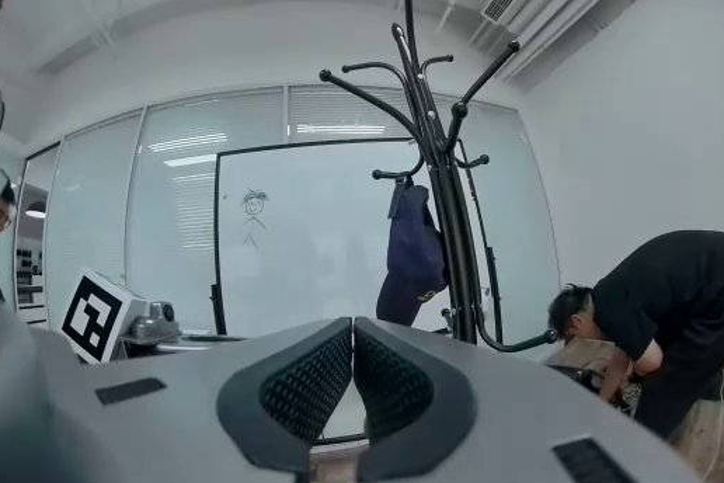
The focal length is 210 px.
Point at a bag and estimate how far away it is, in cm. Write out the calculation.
Location: (413, 254)
Endpoints: (388, 251), (443, 259)
Apparent size = √((443 - 388)² + (259 - 251)²) = 56 px
Physical size ≈ 8.8 cm
Distance from the camera = focal length · physical size / apparent size = 210 · 8.8 / 56 = 33.0 cm
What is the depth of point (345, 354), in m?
0.095
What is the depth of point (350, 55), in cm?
146.6
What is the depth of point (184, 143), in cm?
111.6
